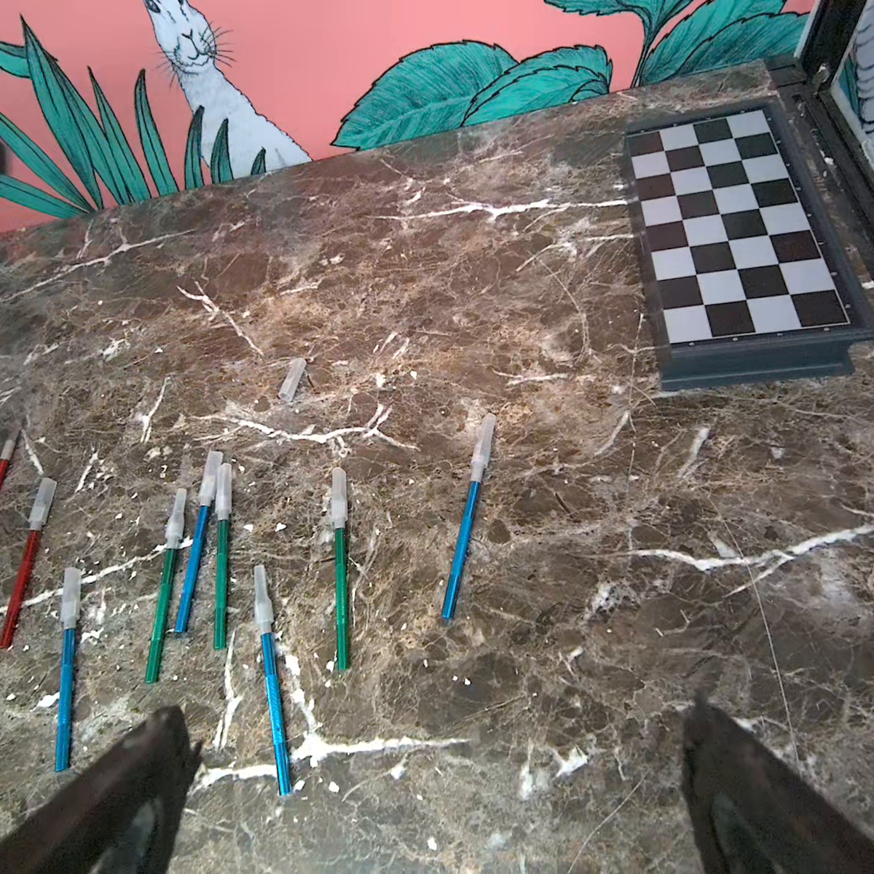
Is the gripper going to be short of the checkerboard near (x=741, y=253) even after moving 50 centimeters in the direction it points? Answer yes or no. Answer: No.
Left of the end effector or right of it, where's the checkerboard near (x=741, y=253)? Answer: Right.
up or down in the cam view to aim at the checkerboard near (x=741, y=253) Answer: Up.
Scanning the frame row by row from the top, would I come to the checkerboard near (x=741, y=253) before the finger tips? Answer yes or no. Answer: Yes.
